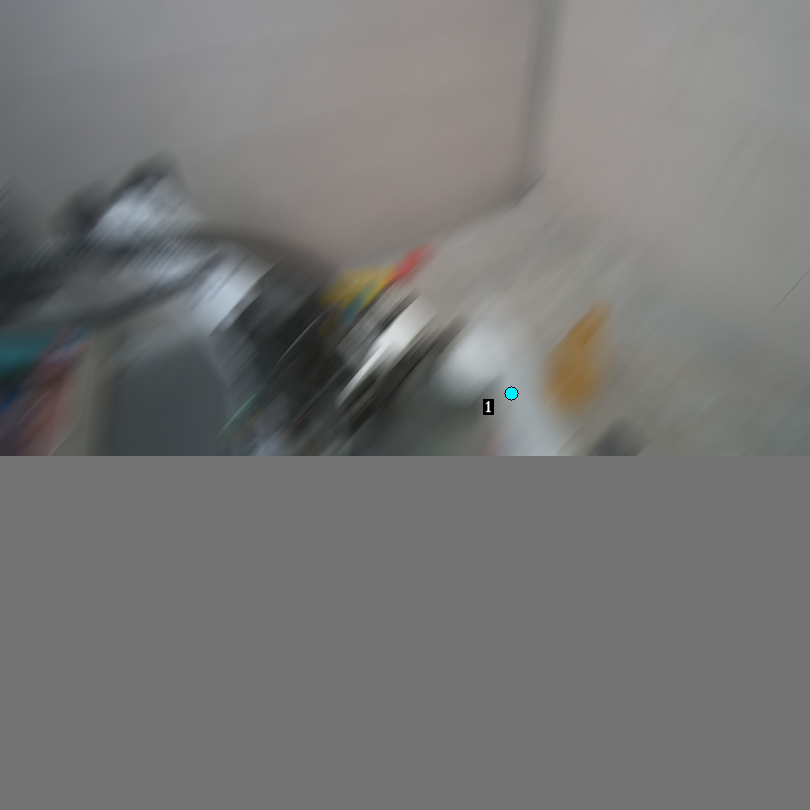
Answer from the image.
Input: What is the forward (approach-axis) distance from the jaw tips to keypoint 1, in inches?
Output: 2.7
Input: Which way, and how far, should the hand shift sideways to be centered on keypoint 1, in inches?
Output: right: 1.1
